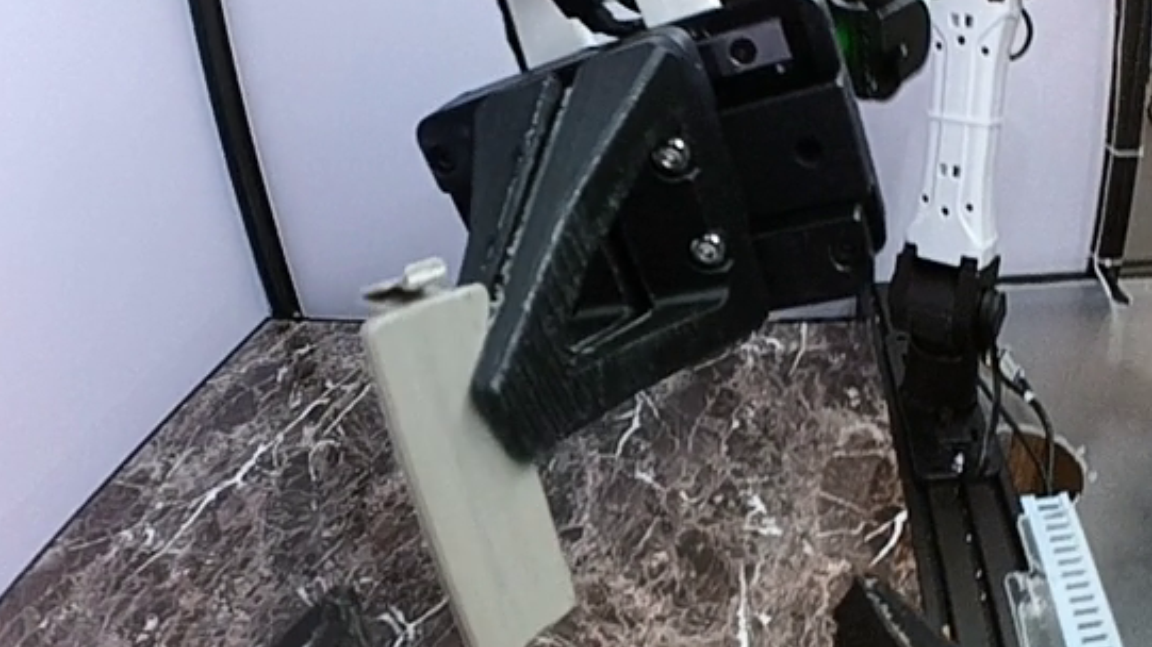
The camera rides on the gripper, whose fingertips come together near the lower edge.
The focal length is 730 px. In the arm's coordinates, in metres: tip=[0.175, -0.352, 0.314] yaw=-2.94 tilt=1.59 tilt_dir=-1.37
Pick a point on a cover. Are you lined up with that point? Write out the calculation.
Cover: pixel (469, 477)
Going straight down, the gripper lands: below the picture
Offset right in the picture ≈ -0.016 m
Offset up in the picture ≈ 0.010 m
Picture right, in the arm's axes = (cos(yaw), sin(yaw)) = (cos(-2.94), sin(-2.94)) = (-0.980, -0.200)
Picture up, in the arm's axes = (-sin(yaw), cos(yaw)) = (0.200, -0.980)
Move = offset right · picture right + offset up · picture up = -0.016 · (-0.980, -0.200) + 0.010 · (0.200, -0.980) = (0.018, -0.007) m
Target = tip + move = (0.175, -0.352) + (0.018, -0.007) = (0.193, -0.359) m
Length of the move = √(0.018² + (-0.007)²) = 0.019 m
Lined up (within 0.02 m)? 0.019 < 0.02, so yes
